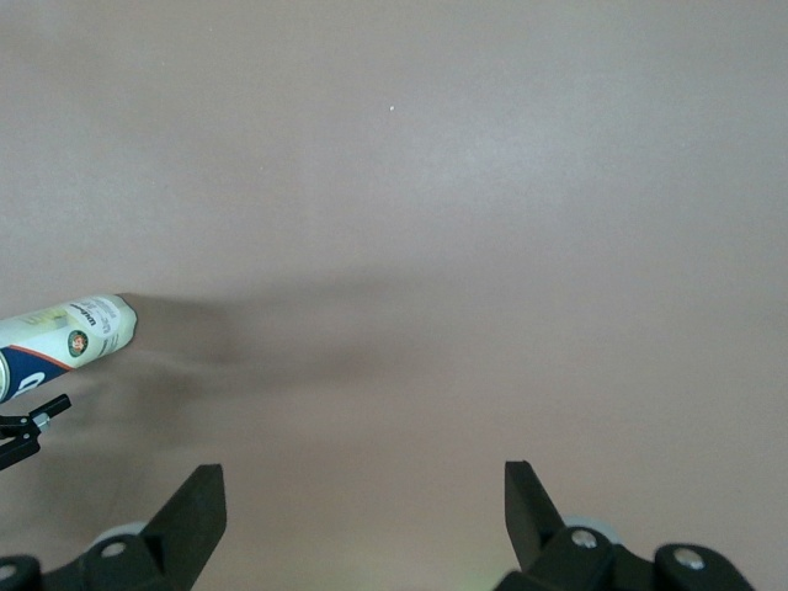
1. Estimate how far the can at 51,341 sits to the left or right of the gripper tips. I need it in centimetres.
31.9 centimetres to the left.
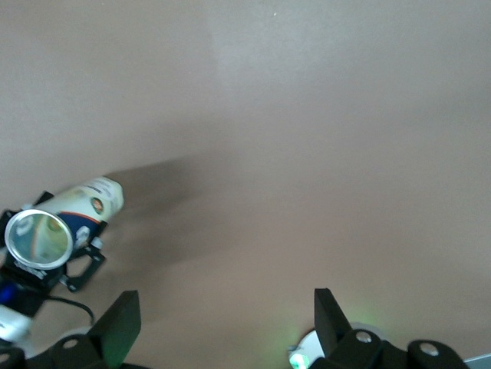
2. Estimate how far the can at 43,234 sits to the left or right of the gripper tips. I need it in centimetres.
23.7 centimetres to the left.
